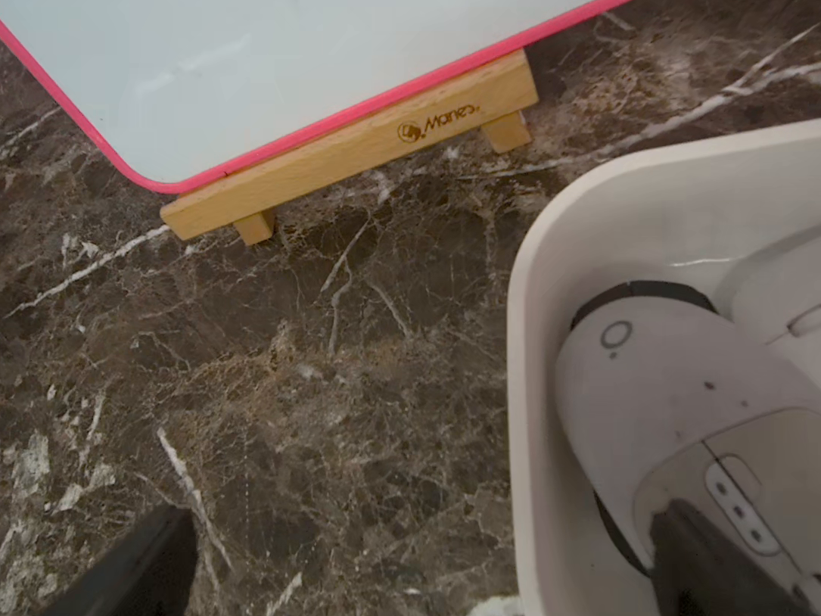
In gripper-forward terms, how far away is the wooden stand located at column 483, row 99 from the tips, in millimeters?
156mm

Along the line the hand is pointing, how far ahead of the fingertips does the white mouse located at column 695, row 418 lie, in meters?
0.040m

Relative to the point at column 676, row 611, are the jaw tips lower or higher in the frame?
higher

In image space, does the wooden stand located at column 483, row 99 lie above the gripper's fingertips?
yes

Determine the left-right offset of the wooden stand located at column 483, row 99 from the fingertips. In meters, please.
right by 0.027m

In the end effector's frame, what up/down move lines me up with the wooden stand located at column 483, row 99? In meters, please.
up by 0.043m

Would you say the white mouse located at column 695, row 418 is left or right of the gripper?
right

